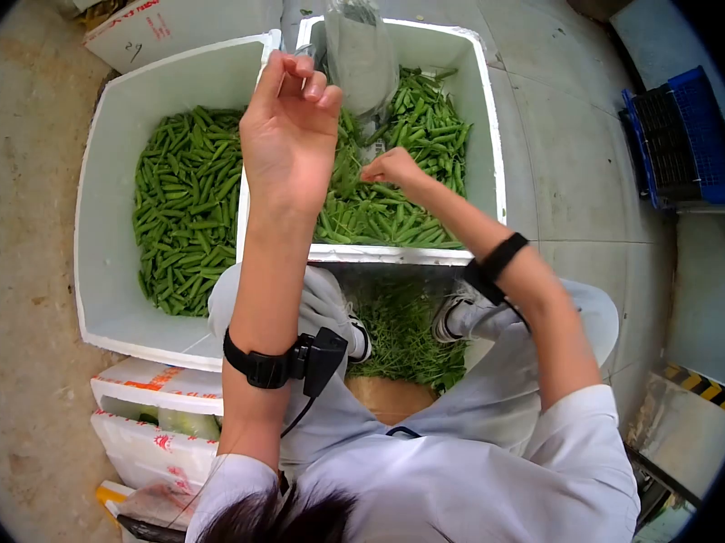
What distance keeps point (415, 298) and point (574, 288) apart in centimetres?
41.8

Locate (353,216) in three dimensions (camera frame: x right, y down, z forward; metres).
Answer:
(-0.017, -0.113, 0.562)

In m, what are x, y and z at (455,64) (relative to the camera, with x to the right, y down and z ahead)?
(0.261, -0.553, 0.561)

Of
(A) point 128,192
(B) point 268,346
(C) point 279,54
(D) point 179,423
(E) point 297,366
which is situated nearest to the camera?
(C) point 279,54

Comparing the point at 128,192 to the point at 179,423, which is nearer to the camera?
the point at 179,423

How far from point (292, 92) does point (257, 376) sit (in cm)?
23.2

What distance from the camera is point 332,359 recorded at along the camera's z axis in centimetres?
24.2

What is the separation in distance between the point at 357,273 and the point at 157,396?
0.536 metres

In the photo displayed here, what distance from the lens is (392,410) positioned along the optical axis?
1.755 ft

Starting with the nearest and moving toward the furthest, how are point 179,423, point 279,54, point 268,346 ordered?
point 279,54, point 268,346, point 179,423

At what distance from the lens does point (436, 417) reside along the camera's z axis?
406mm

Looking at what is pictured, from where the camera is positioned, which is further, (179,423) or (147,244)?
(147,244)

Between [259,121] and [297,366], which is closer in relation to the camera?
[259,121]

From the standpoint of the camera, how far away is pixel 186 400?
0.373 meters

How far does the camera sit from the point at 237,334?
0.692ft

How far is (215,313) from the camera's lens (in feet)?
0.865

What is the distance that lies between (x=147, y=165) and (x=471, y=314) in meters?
0.844

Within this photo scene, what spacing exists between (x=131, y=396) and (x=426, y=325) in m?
0.706

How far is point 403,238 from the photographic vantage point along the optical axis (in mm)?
604

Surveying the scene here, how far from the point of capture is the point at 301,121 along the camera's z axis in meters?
0.180

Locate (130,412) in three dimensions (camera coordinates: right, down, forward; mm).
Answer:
(-592, 369, 455)

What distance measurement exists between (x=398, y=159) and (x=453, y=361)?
565mm

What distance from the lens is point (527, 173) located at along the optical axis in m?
0.711
